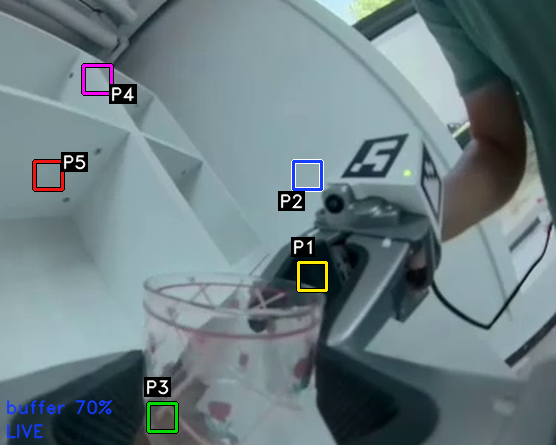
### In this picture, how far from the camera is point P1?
214 millimeters

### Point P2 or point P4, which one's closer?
point P4

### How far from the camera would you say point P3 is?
62 millimeters

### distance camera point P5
266 millimeters

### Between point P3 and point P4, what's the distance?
631 millimeters

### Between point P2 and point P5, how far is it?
891 millimeters

